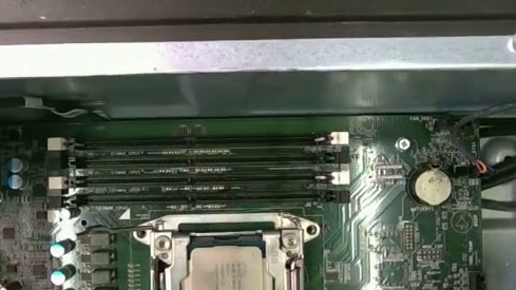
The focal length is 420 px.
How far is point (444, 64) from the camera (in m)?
0.08
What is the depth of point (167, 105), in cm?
19.6
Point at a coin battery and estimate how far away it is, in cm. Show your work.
Position in the image: (428, 185)
Opposite edges: (429, 165), (429, 206)
Span in pixels = 206 - 165 = 41 px
Physical span: about 2.2 cm
Depth = focal length * physical span / span in pixels = 420 * 2.2 / 41 = 22.5 cm
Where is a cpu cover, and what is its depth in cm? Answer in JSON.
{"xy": [154, 272], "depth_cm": 22.6}
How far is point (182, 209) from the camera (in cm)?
23.2
